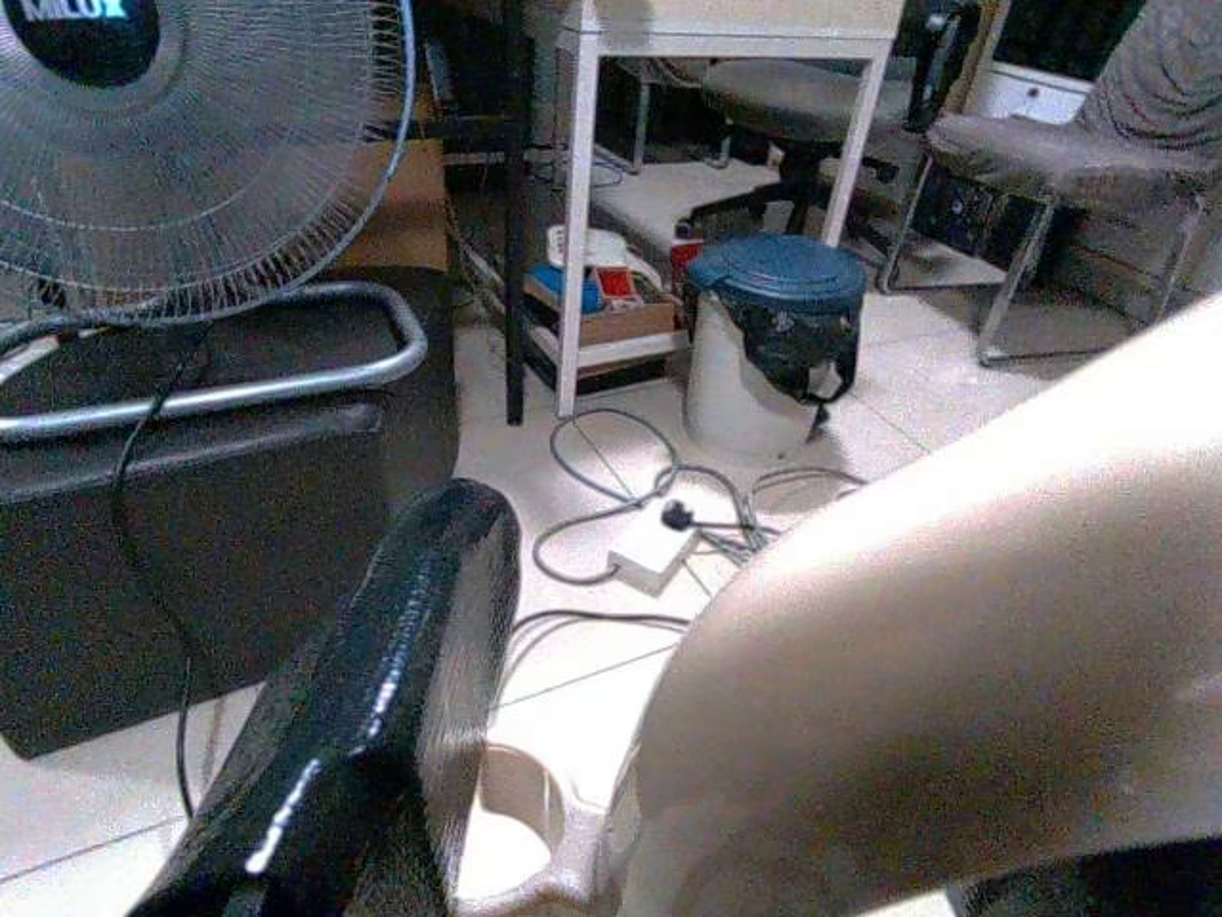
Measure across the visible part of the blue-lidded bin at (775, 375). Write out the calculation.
Physical size ≈ 33.7 cm
Endpoints: (774, 457), (777, 236)
Size in pixels = sqrt((777 - 774)^2 + (457 - 236)^2) = 221 px
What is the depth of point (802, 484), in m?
1.19
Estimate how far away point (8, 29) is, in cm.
54.3
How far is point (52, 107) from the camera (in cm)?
56.4
